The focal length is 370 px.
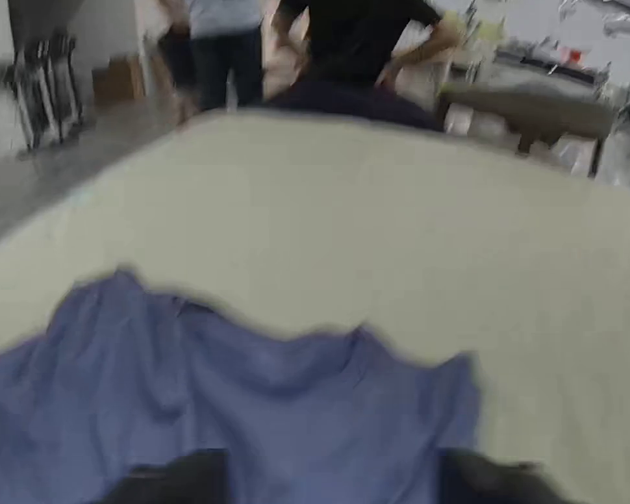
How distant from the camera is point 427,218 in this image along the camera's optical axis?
54.3 centimetres

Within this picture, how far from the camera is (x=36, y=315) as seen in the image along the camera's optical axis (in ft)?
1.167

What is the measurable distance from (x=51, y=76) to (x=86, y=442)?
4.357 meters

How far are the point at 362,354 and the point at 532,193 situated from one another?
563 millimetres

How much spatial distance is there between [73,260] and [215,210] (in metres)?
0.225

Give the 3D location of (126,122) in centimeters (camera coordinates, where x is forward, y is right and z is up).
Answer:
(340.9, -196.2, 138.5)

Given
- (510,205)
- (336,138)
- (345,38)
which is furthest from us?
(345,38)

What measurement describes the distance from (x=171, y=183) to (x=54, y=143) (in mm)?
3552

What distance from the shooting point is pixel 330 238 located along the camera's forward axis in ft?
1.612

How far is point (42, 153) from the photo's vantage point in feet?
9.538

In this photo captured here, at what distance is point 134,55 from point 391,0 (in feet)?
15.245

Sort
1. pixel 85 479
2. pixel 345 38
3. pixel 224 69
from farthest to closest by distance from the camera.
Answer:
1. pixel 224 69
2. pixel 345 38
3. pixel 85 479

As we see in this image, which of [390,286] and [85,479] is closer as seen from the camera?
[85,479]

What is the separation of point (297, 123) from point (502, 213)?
0.603 metres

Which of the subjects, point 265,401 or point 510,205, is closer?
point 265,401

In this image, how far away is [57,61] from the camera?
2.913m

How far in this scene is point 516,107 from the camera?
3.147ft

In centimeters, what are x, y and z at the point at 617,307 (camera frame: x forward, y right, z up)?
(37.9, 40.5, -6.4)

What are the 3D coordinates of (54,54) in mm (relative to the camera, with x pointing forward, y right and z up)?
(2817, -2633, 2067)

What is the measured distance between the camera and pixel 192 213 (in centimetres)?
54.7

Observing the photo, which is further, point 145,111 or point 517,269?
point 145,111

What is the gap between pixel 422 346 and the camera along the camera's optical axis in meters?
0.340

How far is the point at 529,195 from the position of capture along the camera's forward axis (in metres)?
0.645
